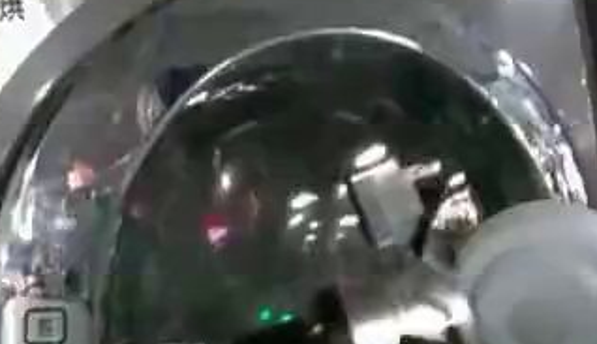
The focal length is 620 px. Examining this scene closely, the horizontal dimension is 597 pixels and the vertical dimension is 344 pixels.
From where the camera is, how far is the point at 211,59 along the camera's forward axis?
53.8 cm

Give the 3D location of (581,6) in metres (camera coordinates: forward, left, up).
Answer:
(0.718, -0.307, 0.180)

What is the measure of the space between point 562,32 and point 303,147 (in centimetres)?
32.1

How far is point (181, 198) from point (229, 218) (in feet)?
0.152

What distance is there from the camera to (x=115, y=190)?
0.508m

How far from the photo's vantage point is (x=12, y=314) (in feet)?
1.573

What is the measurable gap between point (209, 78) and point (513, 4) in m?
0.335

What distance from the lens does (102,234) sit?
50.2 centimetres

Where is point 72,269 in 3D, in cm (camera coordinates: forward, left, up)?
(49.6, 18.8, -8.1)

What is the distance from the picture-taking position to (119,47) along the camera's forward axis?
0.527m

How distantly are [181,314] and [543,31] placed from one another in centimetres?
46.8

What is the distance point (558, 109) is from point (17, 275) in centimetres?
54.5

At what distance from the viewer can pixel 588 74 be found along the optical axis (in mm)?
699

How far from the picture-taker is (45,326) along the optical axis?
485 mm

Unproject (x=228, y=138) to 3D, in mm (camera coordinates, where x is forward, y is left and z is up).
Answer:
(555, 64, 30)

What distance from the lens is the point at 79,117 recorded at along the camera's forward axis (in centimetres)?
51.0

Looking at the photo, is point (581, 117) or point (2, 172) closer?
point (2, 172)

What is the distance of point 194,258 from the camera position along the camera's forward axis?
53.1cm

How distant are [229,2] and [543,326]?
0.379m
